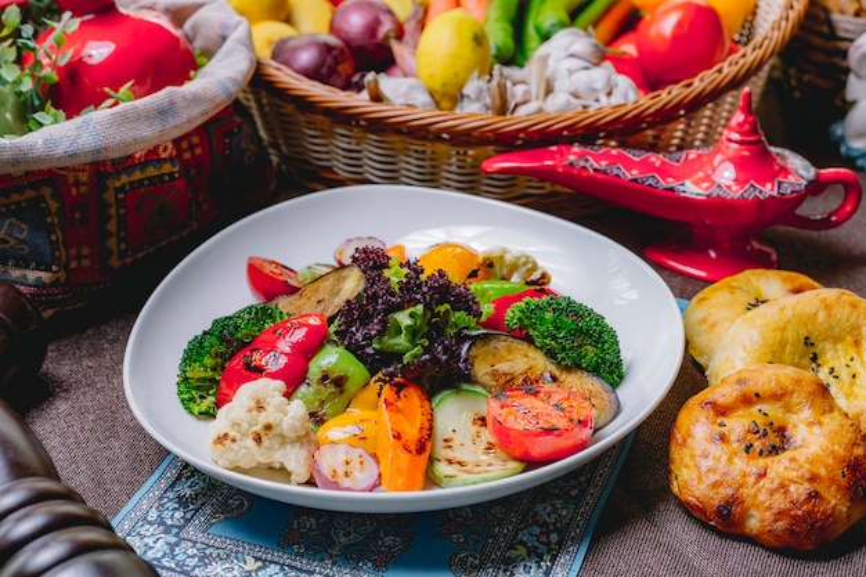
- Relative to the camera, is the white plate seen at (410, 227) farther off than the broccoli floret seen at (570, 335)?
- Yes.
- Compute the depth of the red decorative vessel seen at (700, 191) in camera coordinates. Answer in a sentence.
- From where the picture was taken, the red decorative vessel seen at (700, 191) is about 0.784m away.
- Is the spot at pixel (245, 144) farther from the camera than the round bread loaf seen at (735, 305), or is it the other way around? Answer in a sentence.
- Of the spot at pixel (245, 144) and the round bread loaf seen at (735, 305), the one sitting further away is the spot at pixel (245, 144).
